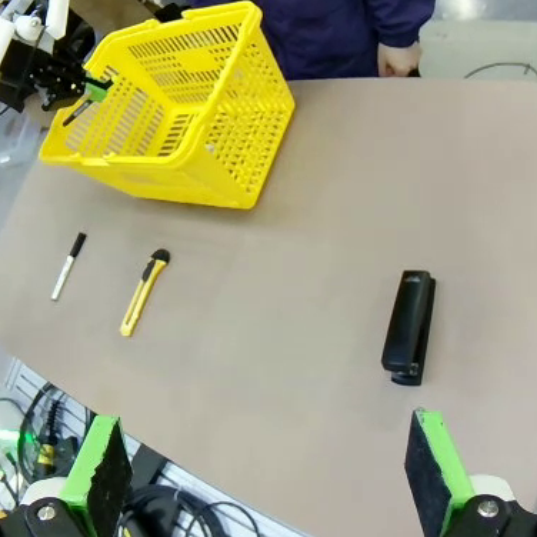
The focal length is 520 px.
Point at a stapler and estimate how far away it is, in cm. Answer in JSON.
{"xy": [410, 324], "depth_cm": 50.2}
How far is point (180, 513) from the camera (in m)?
0.760
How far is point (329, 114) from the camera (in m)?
0.727
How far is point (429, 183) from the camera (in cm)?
60.2
